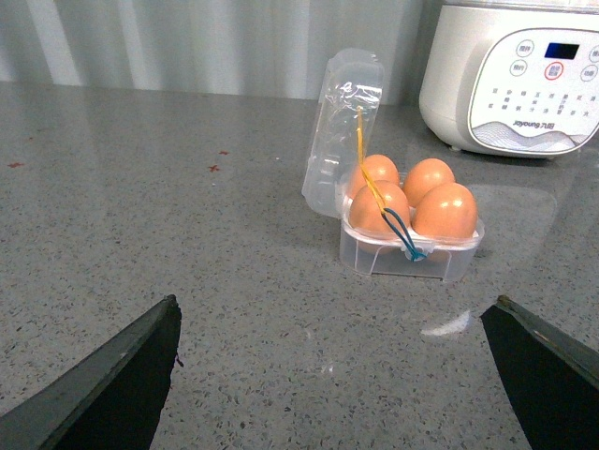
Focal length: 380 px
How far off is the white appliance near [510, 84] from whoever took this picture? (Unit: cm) 41.3cm
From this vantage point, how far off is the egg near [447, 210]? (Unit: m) 0.249m
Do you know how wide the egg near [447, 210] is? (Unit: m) 0.042m
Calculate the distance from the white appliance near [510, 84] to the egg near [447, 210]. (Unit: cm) 26.1cm
